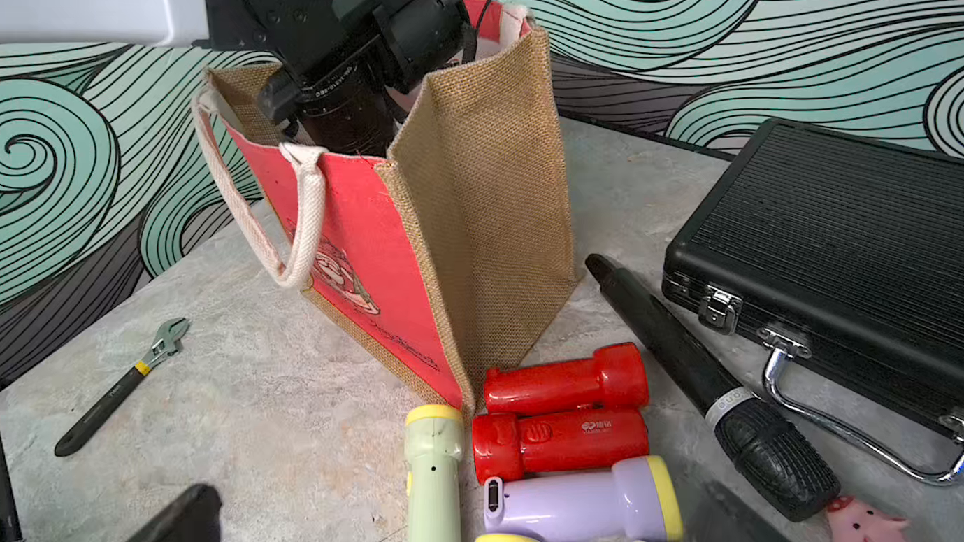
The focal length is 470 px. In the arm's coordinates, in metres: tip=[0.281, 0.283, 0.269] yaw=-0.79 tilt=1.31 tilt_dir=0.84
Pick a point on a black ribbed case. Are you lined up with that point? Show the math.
Black ribbed case: pixel (927, 262)
Going straight down, the gripper lands: below the image
Gap right in the image ~ 0.303 m
Gap up in the image ~ 0.202 m
Image right, in the arm's axes = (cos(yaw), sin(yaw)) = (cos(-0.79), sin(-0.79)) = (0.704, -0.710)
Image up, in the arm's axes = (-sin(yaw), cos(yaw)) = (0.710, 0.704)
Move = gap right * image right + gap up * image up = 0.303 * (0.704, -0.710) + 0.202 * (0.710, 0.704) = (0.357, -0.073) m
New position = tip + move = (0.281, 0.283) + (0.357, -0.073) = (0.638, 0.210) m
Length of the move = sqrt(0.357**2 + (-0.073)**2) = 0.364 m
Lined up (within 0.02 m)? 0.364 >= 0.02, so no
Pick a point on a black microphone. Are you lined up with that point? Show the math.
Black microphone: pixel (769, 452)
Going straight down, the gripper lands: below the image
Gap right in the image ~ 0.159 m
Gap up in the image ~ 0.101 m
Image right, in the arm's axes = (cos(yaw), sin(yaw)) = (cos(-0.79), sin(-0.79)) = (0.704, -0.710)
Image up, in the arm's axes = (-sin(yaw), cos(yaw)) = (0.710, 0.704)
Move = gap right * image right + gap up * image up = 0.159 * (0.704, -0.710) + 0.101 * (0.710, 0.704) = (0.184, -0.042) m
New position = tip + move = (0.281, 0.283) + (0.184, -0.042) = (0.465, 0.241) m
Length of the move = sqrt(0.184**2 + (-0.042)**2) = 0.189 m
Lined up (within 0.02 m)? 0.189 >= 0.02, so no
